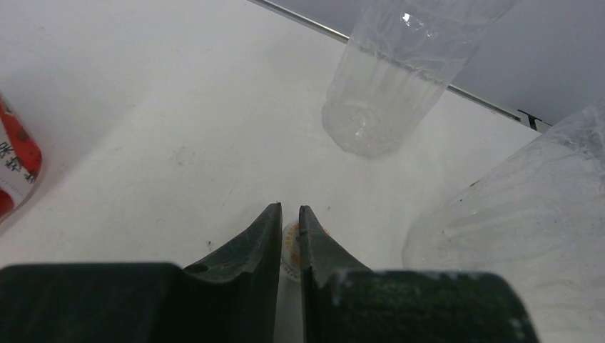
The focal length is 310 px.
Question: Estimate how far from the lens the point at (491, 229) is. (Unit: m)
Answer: 0.129 m

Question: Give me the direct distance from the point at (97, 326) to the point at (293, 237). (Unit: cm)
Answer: 12.7 cm

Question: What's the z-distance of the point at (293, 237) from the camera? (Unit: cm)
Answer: 15.5 cm

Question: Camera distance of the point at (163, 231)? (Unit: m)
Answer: 0.143 m

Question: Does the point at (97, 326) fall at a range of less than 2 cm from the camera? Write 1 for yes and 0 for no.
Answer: 0

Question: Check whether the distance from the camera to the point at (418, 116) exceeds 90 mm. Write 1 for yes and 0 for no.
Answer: 1

